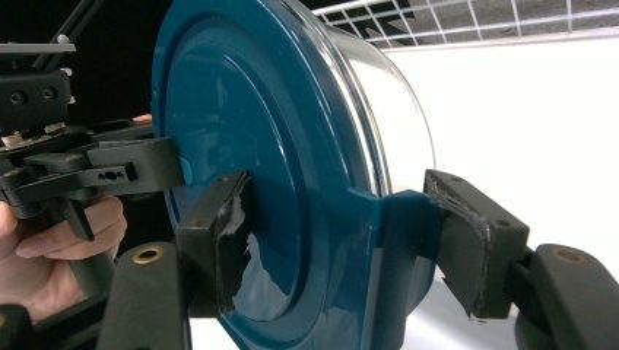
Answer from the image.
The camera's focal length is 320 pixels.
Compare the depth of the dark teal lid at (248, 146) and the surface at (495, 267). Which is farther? the dark teal lid at (248, 146)
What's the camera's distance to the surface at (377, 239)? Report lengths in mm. 63 millimetres
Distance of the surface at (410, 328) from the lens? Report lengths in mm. 352 millimetres
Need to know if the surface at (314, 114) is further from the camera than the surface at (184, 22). no
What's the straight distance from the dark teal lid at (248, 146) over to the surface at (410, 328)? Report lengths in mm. 339 millimetres
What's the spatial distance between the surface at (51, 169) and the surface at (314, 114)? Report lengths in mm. 165 millimetres
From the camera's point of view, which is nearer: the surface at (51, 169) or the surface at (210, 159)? the surface at (210, 159)
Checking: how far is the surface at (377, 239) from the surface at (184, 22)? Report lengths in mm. 105 millimetres
